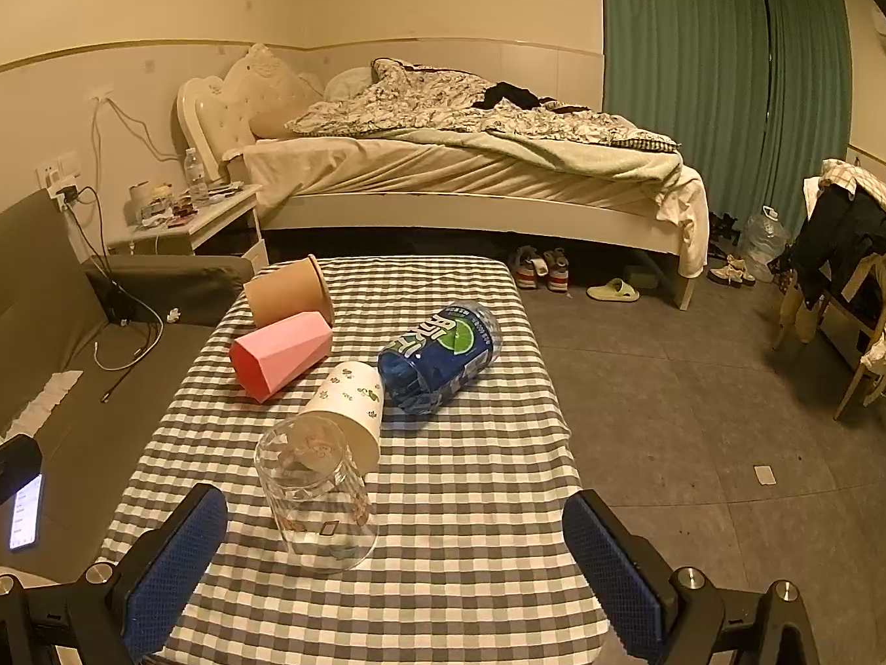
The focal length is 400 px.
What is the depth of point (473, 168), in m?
1.293
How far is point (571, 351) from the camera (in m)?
1.250
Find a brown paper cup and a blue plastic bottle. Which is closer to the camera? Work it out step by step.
Brown paper cup: at (296, 288), depth ≈ 42.4 cm
Blue plastic bottle: at (449, 348), depth ≈ 34.5 cm
Depths: 34.5 < 42.4
Closer: blue plastic bottle
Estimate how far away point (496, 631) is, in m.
0.214
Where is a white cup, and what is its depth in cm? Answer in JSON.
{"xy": [351, 392], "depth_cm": 30.6}
